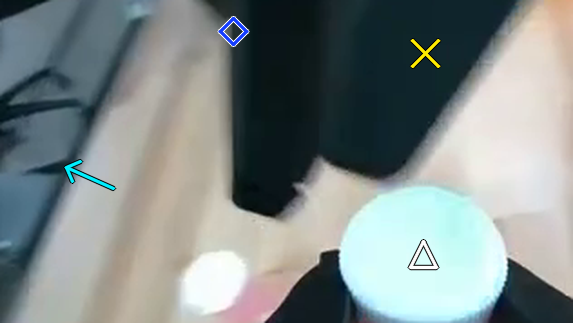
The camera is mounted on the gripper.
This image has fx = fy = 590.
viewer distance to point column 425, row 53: 7cm
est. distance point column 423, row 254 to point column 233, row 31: 5cm
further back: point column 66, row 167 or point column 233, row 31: point column 66, row 167
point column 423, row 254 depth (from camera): 9cm
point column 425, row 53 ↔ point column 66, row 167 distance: 47cm
